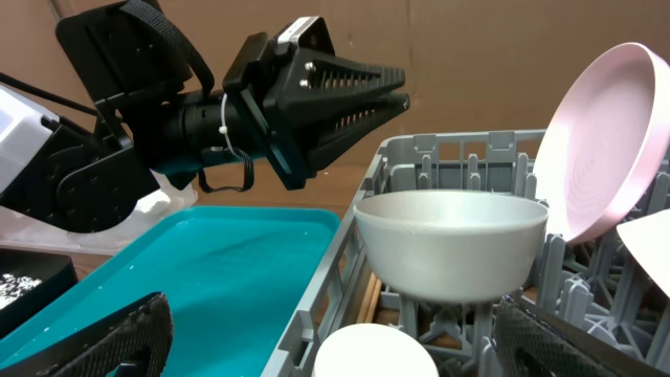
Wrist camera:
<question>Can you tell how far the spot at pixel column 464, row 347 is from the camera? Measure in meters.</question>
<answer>It's 0.264 meters away.</answer>
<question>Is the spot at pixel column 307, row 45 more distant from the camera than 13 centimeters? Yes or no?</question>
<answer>yes</answer>
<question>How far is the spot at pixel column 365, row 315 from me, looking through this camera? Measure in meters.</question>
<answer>0.297 meters, roughly.</answer>
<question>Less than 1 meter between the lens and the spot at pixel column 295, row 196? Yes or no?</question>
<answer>yes</answer>
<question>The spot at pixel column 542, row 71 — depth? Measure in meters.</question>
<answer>About 0.495 meters from the camera.</answer>
